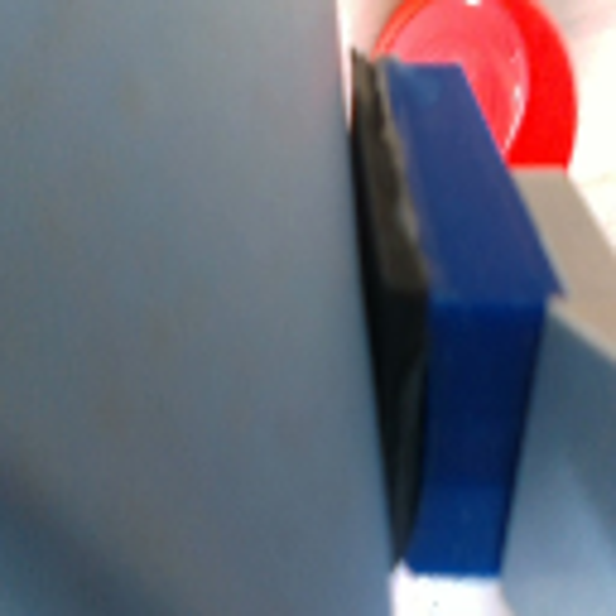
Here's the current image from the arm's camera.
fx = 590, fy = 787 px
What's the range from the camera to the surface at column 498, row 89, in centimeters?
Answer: 32.8
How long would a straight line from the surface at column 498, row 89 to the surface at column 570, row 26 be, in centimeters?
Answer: 4.4
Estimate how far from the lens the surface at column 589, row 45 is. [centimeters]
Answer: 32.6
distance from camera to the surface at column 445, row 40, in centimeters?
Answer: 31.6
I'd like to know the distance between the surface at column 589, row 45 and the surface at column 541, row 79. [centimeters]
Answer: 3.0
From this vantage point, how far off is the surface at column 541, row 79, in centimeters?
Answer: 32.4
